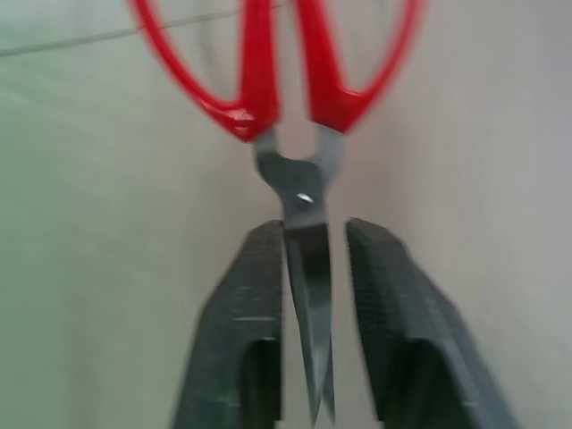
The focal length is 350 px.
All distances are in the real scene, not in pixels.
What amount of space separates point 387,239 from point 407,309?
20mm

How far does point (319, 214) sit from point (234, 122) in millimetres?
33

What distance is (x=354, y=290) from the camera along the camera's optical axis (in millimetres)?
82

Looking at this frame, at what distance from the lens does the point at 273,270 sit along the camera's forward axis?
7.2 centimetres

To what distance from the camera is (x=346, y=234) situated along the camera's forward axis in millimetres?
89

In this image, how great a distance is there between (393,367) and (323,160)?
55mm

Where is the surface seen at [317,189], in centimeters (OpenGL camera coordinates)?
(0.8, 0.7, -9.3)

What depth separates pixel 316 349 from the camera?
87mm

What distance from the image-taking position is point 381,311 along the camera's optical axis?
0.067 m

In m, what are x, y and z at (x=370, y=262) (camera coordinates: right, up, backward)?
(0.018, -0.010, -0.073)

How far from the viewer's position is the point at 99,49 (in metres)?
0.140

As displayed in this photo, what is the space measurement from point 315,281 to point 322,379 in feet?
0.076

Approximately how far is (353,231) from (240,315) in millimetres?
36

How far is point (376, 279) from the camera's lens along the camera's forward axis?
70mm

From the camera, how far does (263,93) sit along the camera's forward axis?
89 millimetres

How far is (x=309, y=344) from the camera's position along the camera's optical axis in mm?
87

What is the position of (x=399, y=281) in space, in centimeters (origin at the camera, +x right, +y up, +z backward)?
(2.2, -1.3, -6.7)
